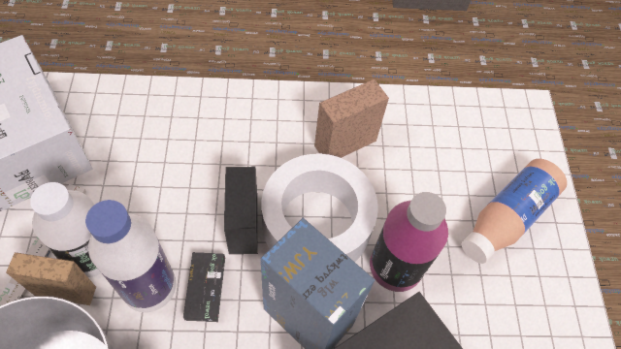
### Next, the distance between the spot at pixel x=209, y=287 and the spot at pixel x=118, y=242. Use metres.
0.139 m

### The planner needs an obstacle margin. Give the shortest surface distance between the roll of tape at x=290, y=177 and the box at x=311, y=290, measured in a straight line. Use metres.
0.004 m

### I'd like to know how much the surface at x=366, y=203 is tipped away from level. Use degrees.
0°

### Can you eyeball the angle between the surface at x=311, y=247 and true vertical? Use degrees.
90°

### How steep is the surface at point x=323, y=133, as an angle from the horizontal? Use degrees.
90°

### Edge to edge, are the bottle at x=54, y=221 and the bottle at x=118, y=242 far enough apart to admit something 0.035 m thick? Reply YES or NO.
NO

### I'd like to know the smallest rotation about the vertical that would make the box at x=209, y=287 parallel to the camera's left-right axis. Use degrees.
88°

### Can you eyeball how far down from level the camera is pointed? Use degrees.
61°

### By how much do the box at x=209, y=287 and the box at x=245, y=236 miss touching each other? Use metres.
0.005 m

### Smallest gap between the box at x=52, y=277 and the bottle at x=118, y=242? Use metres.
0.024 m

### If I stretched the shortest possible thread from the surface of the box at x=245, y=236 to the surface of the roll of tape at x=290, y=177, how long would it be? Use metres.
0.005 m

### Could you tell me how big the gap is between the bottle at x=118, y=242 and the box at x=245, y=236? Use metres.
0.057 m

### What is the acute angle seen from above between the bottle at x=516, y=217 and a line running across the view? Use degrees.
44°

